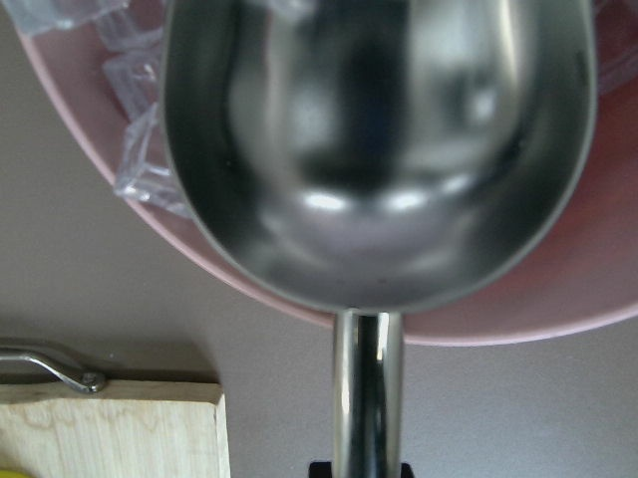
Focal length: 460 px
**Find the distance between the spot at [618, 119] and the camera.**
14.3 cm

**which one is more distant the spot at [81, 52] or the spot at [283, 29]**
the spot at [81, 52]

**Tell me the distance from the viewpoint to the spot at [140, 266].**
22.2 cm

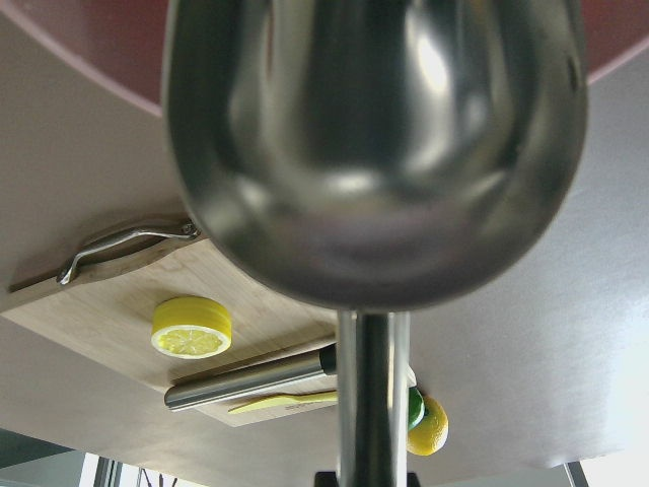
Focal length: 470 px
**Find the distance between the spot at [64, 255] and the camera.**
32.5 cm

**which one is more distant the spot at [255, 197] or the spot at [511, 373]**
the spot at [511, 373]

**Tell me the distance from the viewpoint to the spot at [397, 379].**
10.3 cm

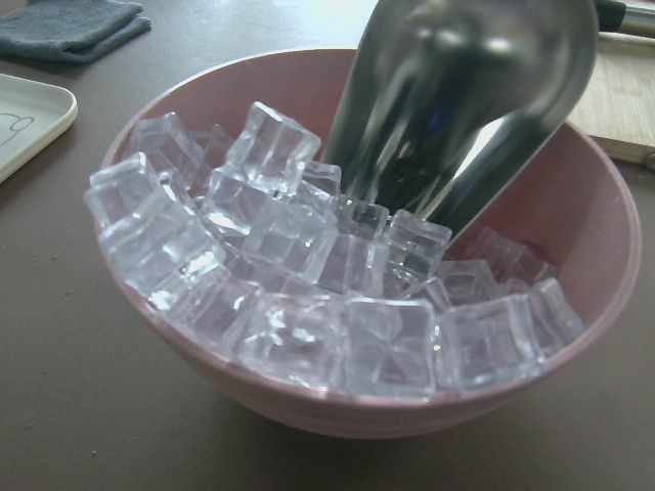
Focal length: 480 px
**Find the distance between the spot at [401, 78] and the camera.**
18.9 cm

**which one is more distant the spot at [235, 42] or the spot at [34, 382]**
the spot at [235, 42]

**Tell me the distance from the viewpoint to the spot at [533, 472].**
20.6 cm

